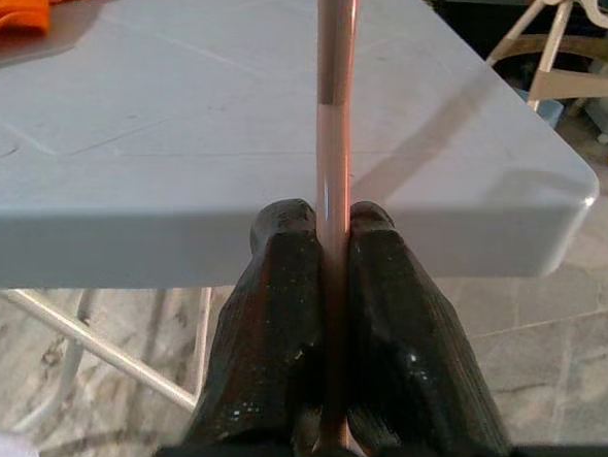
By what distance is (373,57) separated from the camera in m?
0.242

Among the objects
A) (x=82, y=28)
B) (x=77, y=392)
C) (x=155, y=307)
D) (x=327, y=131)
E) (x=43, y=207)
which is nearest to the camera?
(x=327, y=131)

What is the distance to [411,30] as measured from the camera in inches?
10.99

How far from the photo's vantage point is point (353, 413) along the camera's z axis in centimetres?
7.3

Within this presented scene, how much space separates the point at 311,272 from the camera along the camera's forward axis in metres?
0.068

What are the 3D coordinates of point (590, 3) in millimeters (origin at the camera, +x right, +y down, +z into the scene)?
(756, -592, 1084)

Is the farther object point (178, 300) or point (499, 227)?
point (178, 300)

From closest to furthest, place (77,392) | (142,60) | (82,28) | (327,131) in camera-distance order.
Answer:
(327,131)
(142,60)
(82,28)
(77,392)

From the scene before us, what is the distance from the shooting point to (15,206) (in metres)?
0.140

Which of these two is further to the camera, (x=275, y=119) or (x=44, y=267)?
(x=275, y=119)

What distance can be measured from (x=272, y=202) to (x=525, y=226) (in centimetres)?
10.2

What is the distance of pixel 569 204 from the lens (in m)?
0.159

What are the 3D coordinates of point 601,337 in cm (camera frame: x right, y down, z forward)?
(69.4, 25.5, 98.1)

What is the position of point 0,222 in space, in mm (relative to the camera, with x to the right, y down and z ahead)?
(-102, -2, 140)

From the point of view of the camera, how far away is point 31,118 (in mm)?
180

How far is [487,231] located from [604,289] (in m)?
1.170

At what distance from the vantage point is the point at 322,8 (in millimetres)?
76

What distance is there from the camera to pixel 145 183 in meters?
0.150

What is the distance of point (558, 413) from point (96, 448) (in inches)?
35.41

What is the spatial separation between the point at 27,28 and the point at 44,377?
84.2 centimetres

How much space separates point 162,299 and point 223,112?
3.003 feet

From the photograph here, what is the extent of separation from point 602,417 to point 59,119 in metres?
1.066

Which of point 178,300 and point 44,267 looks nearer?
point 44,267
